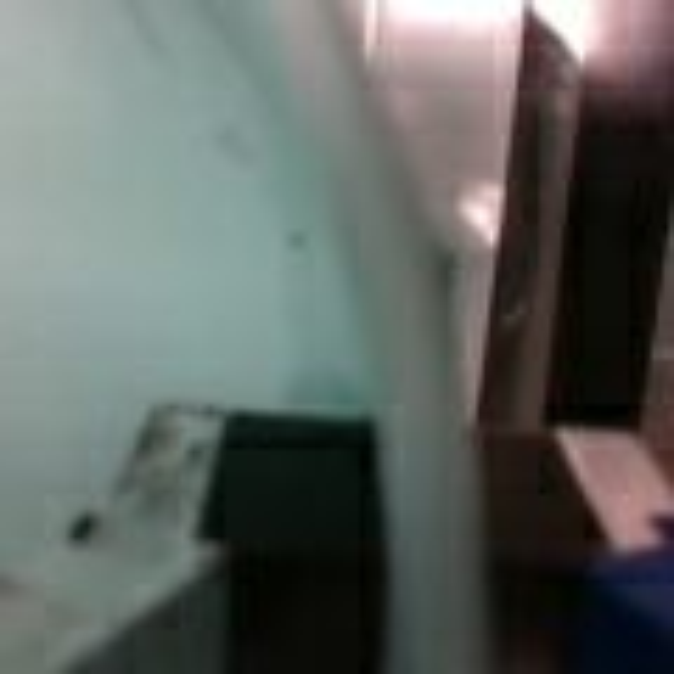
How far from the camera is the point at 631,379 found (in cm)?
15.1

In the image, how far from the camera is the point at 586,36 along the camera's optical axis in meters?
0.14

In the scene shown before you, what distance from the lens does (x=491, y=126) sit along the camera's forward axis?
0.14m

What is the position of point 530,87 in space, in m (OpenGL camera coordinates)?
(0.028, 0.046, -0.142)

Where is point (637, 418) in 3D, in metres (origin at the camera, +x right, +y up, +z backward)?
(0.049, -0.010, -0.152)

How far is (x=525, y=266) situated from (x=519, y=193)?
13mm

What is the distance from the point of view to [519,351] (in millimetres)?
153

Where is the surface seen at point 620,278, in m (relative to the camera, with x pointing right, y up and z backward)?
(0.044, 0.015, -0.146)

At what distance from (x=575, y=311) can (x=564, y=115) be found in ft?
0.11

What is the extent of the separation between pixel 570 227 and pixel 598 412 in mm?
34

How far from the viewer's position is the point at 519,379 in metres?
0.15

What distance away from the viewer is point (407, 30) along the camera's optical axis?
0.469 feet

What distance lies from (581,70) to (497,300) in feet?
0.13

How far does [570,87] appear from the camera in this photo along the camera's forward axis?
0.14 m

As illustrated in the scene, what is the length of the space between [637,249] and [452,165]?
3.4cm

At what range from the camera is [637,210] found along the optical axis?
0.14 meters

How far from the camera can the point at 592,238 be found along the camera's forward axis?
0.478ft

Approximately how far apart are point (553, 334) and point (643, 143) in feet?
0.11
